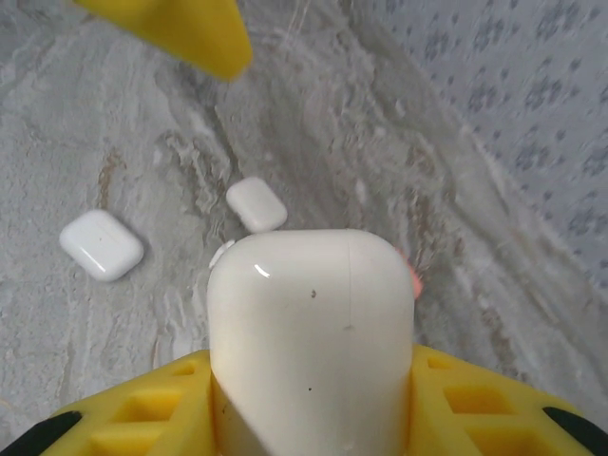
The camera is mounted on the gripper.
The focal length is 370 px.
Q1. Estimate the distance that separates the white case at [309, 322] and point [162, 211].
(A) 62.9 centimetres
(B) 30.3 centimetres
A1. (B)

Q2. The white case at [309, 322] — depth?
(A) 7.2 centimetres
(B) 3.9 centimetres
A2. (A)

Q3. Check whether the distance from the camera to point [45, 348] exceeds 40 centimetres.
(A) No
(B) Yes
A3. (A)

Q4. Which would the camera see as farther away: point [188, 391] or point [298, 101]?
(A) point [298, 101]
(B) point [188, 391]
A4. (A)

Q5. does the camera sit more than 8.6 centimetres from point [109, 414]
(A) No
(B) Yes
A5. (A)

